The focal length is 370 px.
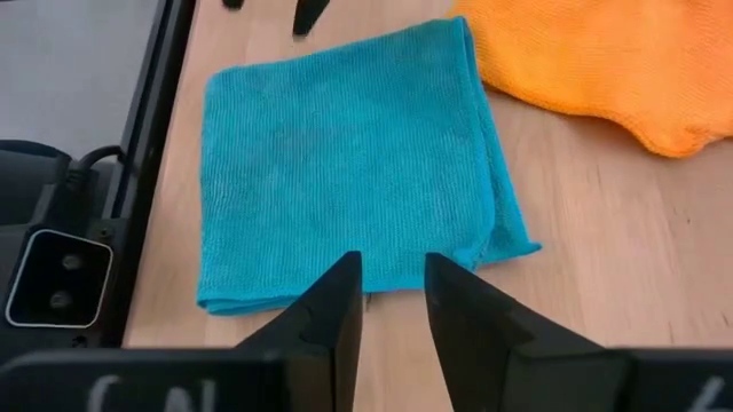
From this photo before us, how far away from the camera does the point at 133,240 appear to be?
220 millimetres

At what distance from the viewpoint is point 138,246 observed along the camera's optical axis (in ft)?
0.72

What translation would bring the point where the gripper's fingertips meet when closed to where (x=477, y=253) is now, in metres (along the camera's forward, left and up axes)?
(0.061, -0.039, -0.003)

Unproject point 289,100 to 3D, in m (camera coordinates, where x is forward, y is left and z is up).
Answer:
(0.224, 0.048, 0.064)

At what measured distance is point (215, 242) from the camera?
0.19m

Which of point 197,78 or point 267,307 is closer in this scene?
point 267,307

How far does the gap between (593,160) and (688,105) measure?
54mm

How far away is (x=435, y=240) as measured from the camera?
17.9 cm

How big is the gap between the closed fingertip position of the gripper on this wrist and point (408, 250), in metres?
0.07

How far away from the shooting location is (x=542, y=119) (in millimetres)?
207

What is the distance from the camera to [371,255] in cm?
18.3

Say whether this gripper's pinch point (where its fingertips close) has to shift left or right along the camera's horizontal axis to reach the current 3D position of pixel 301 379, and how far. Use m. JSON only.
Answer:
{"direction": "left", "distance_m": 0.017}

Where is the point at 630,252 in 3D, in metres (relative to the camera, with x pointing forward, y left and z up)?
(0.178, -0.126, -0.022)

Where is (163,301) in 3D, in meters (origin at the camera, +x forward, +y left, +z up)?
(0.205, 0.114, -0.053)

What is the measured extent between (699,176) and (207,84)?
0.914 ft

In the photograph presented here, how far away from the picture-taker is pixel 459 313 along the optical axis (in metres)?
0.08

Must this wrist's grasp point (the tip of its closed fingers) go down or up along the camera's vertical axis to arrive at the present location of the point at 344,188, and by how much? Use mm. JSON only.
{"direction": "up", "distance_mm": 28}

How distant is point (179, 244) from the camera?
21.5cm

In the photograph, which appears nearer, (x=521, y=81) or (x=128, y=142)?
(x=521, y=81)

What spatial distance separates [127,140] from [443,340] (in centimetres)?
24.6

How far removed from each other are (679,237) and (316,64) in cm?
21.4

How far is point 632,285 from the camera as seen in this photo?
174 mm

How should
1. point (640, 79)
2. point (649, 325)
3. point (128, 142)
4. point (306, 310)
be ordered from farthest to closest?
1. point (128, 142)
2. point (640, 79)
3. point (649, 325)
4. point (306, 310)

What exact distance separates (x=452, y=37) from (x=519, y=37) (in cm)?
3.9

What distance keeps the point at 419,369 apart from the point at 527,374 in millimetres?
131

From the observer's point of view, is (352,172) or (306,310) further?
(352,172)

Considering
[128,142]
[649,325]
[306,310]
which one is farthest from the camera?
[128,142]
